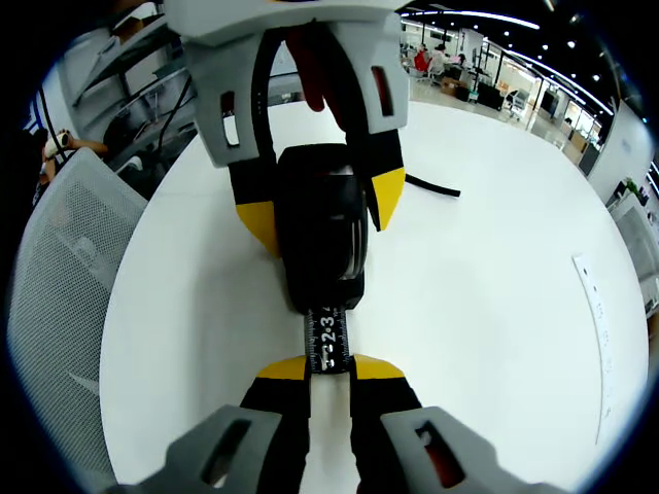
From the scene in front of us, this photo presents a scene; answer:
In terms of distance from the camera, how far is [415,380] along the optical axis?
11.6cm

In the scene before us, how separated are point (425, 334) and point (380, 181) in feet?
0.34

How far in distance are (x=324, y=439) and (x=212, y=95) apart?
19.1 centimetres

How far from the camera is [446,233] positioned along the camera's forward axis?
179 mm

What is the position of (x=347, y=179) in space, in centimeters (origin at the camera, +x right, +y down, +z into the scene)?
(0.7, -3.6, 10.0)

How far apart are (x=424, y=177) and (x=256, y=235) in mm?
197

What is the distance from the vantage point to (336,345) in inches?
4.55

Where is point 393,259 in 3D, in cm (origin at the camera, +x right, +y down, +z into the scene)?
(4.8, 0.4, 16.6)

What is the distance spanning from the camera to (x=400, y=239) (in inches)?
6.95

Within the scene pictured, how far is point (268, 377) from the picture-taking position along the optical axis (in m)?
0.08

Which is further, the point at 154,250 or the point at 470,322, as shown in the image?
the point at 154,250

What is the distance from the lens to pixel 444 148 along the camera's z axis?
266mm

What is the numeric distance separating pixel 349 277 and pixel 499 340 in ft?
0.43

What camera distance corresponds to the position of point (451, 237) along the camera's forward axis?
177 mm

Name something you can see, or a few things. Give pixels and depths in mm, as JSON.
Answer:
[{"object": "blade", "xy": [327, 333], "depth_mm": 119}, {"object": "case", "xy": [324, 242], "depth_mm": 107}]

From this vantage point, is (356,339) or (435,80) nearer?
(356,339)

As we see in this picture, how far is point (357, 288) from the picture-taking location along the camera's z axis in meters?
0.12

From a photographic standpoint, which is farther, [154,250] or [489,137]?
[489,137]
